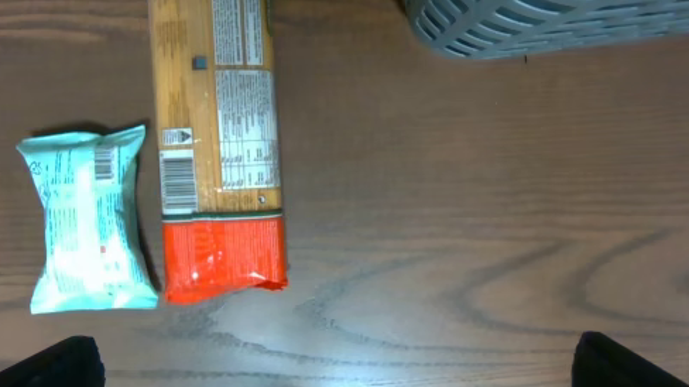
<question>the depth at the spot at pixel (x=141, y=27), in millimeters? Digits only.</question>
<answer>327</answer>
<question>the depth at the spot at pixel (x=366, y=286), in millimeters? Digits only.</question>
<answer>353</answer>
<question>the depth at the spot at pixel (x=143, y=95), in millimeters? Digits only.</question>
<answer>329</answer>
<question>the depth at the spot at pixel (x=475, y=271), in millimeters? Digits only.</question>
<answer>363</answer>
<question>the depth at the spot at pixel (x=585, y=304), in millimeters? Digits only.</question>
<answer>375</answer>
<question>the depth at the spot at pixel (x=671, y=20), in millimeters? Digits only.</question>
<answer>238</answer>
